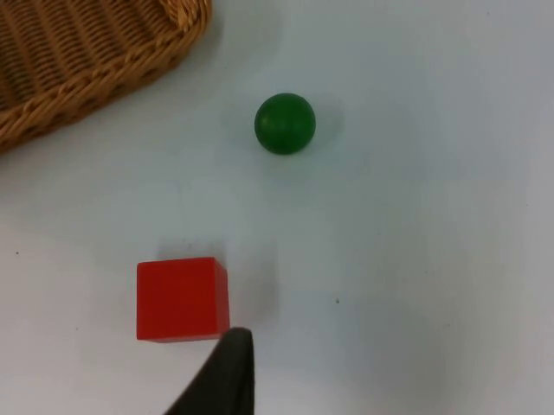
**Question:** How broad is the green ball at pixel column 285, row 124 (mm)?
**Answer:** ~42 mm

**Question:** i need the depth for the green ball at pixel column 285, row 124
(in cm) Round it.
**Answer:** ~36 cm

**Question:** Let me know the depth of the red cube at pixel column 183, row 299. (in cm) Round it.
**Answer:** ~32 cm

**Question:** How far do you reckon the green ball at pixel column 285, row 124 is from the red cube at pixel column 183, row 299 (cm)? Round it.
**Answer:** ~14 cm

